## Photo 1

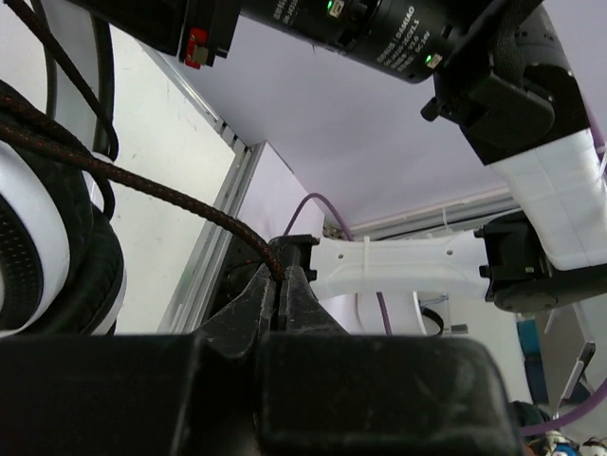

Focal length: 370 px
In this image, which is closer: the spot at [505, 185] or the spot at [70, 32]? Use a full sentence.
Between the spot at [505, 185] and the spot at [70, 32], the lens is nearest to the spot at [70, 32].

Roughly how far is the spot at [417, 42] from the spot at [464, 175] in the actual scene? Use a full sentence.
Going straight from the spot at [417, 42] to the spot at [464, 175] covers 56.8 cm.

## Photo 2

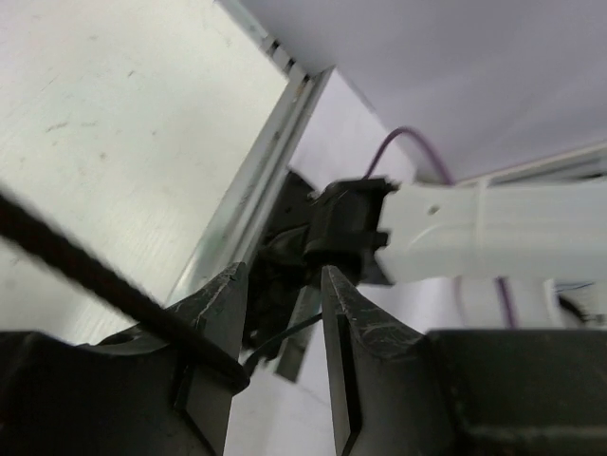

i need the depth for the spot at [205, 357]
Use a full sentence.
The spot at [205, 357] lies at roughly 8.5 cm from the camera.

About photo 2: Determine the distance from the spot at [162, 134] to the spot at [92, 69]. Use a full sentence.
From the spot at [162, 134] to the spot at [92, 69] it is 7.1 cm.

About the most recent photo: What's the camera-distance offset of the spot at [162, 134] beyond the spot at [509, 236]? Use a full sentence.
Along the depth axis, the spot at [162, 134] lies beyond the spot at [509, 236] by 10.5 cm.

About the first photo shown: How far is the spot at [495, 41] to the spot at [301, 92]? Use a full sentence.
The actual distance between the spot at [495, 41] and the spot at [301, 92] is close to 45.6 cm.

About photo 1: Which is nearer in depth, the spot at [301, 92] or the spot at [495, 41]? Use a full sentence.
Of the spot at [495, 41] and the spot at [301, 92], the one nearer the lens is the spot at [495, 41].

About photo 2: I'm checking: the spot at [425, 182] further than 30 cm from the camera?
Yes.

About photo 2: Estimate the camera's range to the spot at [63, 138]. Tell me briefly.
The depth of the spot at [63, 138] is 27.4 cm.

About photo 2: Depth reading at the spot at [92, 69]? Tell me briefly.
The scene depth at the spot at [92, 69] is 29.6 cm.

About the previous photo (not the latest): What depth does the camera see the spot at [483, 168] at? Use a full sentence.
The range from the camera to the spot at [483, 168] is 67.2 cm.

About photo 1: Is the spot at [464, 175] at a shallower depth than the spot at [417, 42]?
No.

